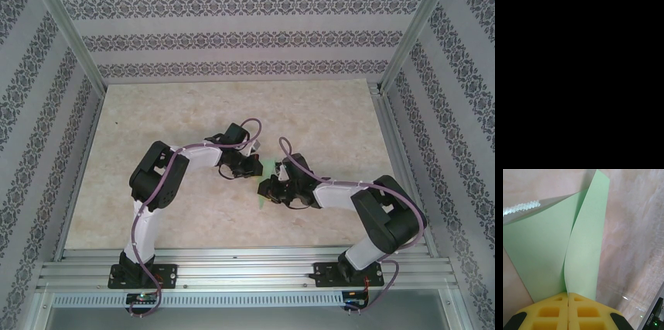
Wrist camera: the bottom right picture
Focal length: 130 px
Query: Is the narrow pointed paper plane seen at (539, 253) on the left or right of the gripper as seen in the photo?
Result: left
